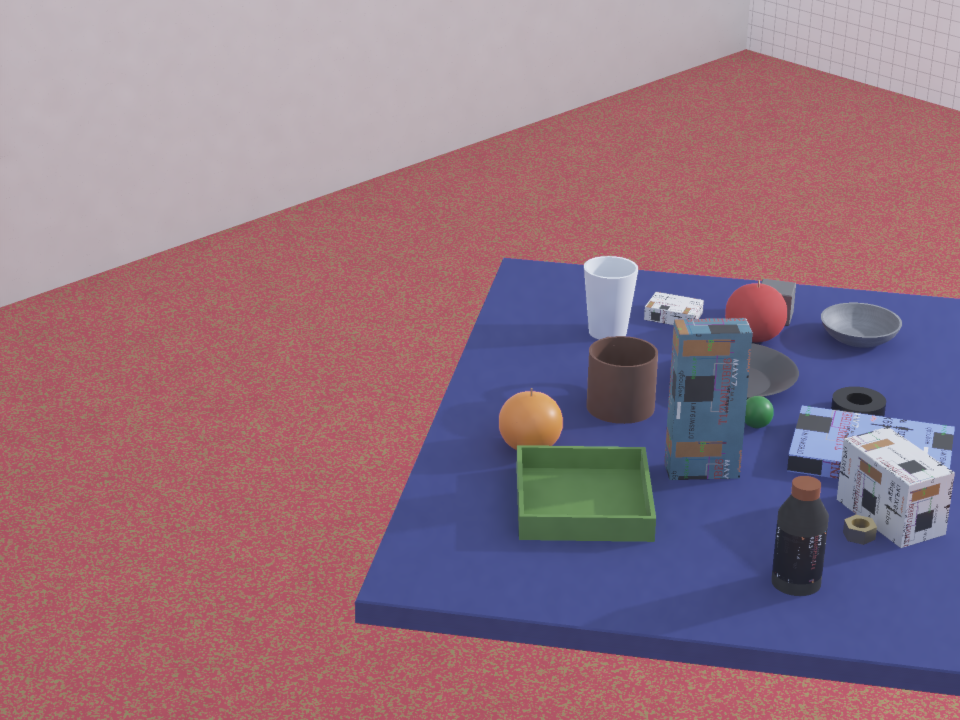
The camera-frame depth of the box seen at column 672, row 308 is 8.8 feet.
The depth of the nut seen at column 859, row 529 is 7.2 feet.
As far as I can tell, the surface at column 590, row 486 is 7.5 feet from the camera.
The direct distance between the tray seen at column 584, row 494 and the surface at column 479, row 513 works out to 0.4 feet.
